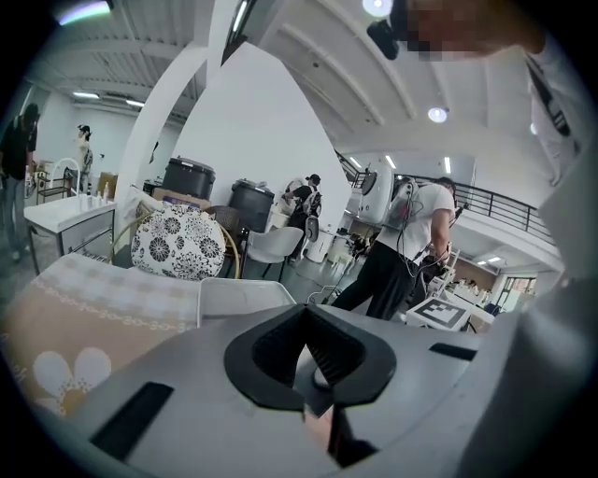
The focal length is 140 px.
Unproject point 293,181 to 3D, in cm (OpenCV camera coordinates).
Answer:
(-14.7, -110.4, 266.0)

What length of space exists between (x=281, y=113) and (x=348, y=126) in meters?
5.239

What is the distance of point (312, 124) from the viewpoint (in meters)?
2.456

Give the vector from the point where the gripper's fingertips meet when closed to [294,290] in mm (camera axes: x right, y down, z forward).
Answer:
(-91, 620, 1615)

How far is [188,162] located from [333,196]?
9.877ft

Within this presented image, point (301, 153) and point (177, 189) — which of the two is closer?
point (177, 189)

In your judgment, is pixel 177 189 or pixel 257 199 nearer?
pixel 177 189

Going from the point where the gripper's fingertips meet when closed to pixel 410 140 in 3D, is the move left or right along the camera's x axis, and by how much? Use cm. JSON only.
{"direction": "right", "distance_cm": 427.6}

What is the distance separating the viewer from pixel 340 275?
2.909 m

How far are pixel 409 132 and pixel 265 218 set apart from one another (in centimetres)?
650.9

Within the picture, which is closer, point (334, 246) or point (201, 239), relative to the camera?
point (201, 239)

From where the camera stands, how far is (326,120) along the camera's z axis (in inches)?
219.97

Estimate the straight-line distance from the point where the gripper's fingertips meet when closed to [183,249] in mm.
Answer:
616

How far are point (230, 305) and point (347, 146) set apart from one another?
789.9cm

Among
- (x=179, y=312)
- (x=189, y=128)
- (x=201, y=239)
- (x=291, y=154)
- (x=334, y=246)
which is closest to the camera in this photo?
(x=179, y=312)

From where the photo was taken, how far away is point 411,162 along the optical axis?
208.77 inches

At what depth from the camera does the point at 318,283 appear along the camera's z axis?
2.175 metres

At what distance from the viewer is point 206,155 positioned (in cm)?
168.3

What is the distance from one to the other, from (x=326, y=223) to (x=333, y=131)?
5.725m

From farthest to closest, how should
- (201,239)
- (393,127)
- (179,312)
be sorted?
(393,127)
(201,239)
(179,312)

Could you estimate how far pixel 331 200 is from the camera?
341.2cm

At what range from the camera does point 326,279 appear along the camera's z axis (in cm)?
245.8

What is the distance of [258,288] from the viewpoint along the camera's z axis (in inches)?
13.79

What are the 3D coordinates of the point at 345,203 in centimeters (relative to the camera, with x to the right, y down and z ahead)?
(121.2, -93.7, 376.0)

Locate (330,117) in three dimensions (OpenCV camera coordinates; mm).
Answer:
(1332, -5574, 5290)

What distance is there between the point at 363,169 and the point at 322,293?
24.572 feet

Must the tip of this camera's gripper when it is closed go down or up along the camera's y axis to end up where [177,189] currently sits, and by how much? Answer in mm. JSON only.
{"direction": "up", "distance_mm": 565}
